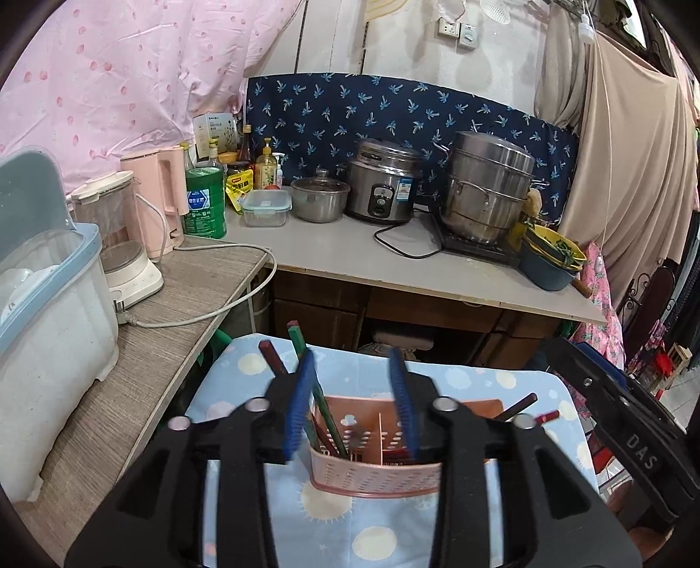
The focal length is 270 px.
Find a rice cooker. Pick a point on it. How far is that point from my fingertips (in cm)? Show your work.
Where the fingertips would meet: pixel (350, 353), depth: about 13.1 cm
Rice cooker: pixel (385, 174), depth: about 76.0 cm
Forward = object depth - fingertip depth = 76.0 - 13.1 = 62.9 cm
Right of the fingertips: about 10.4 cm
Down from the fingertips: about -36.3 cm
Straight-line distance = sqrt(forward^2 + right^2 + down^2) = sqrt(62.9^2 + 10.4^2 + (-36.3)^2) = 73.4 cm
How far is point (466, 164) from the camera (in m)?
0.66
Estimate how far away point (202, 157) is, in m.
0.80
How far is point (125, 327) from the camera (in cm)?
32.6
